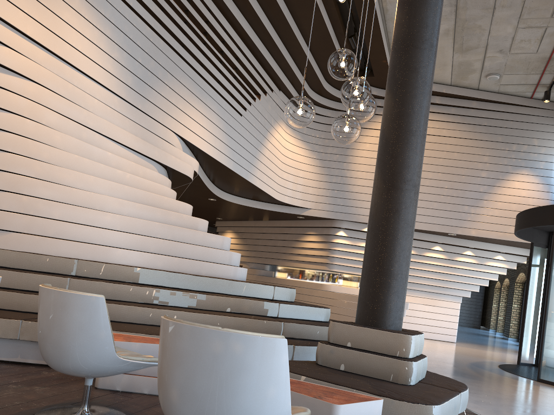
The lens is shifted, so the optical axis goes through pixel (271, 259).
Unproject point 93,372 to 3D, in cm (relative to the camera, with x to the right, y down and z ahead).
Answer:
(-97, 62, 261)

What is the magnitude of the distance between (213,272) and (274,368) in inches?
154

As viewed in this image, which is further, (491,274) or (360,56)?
(491,274)

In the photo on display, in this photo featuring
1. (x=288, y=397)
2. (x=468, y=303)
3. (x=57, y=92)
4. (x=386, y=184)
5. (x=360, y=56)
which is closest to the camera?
(x=288, y=397)

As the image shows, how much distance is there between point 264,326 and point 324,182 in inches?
295

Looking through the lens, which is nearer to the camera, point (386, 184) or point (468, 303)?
point (386, 184)

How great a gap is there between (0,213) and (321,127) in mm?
8875

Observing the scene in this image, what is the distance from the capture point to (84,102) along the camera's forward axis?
16.9ft

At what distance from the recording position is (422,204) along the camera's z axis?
38.0 feet

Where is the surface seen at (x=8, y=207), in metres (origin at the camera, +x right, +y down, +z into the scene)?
(-2.44, -0.48, 4.43)

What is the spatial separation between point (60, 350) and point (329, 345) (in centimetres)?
197

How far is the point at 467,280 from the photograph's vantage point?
1272 cm

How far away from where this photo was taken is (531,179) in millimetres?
11333

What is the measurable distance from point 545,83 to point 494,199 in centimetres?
269

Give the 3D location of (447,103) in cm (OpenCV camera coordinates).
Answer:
(424, -375, 1147)

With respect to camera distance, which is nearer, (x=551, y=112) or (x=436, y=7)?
(x=436, y=7)

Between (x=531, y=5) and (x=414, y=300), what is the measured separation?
7.25 metres

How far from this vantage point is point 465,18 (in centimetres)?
859

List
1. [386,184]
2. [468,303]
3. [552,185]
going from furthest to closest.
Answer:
[468,303] → [552,185] → [386,184]

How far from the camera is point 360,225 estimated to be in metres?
11.9

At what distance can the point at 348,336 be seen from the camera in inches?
145

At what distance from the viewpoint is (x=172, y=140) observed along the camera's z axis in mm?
6835

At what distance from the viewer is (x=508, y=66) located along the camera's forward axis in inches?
395
